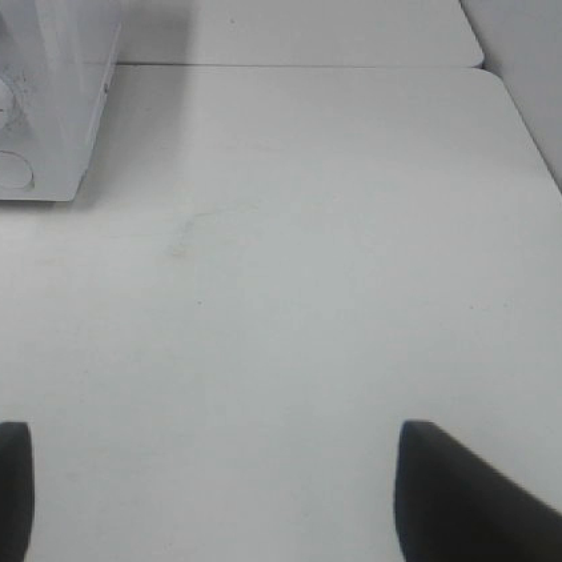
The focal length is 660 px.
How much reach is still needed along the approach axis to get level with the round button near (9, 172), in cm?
40.9 centimeters.
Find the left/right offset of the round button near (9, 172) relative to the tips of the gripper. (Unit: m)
0.148 meters to the left.
